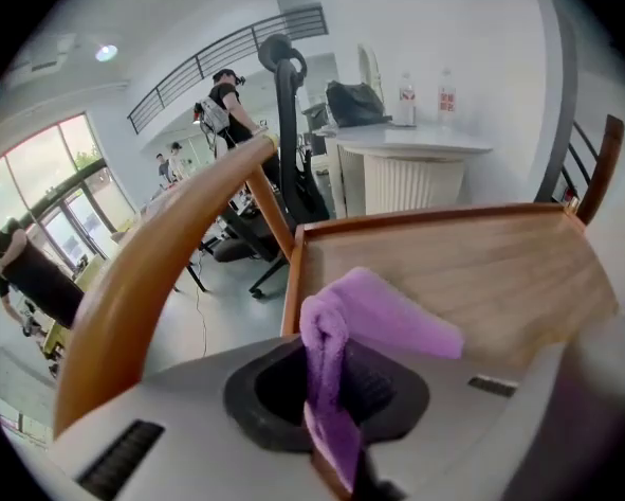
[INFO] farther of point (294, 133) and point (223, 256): Point (223, 256)
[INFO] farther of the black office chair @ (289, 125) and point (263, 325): Point (263, 325)
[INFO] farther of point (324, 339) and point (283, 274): Point (283, 274)
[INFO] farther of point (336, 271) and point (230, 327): Point (230, 327)
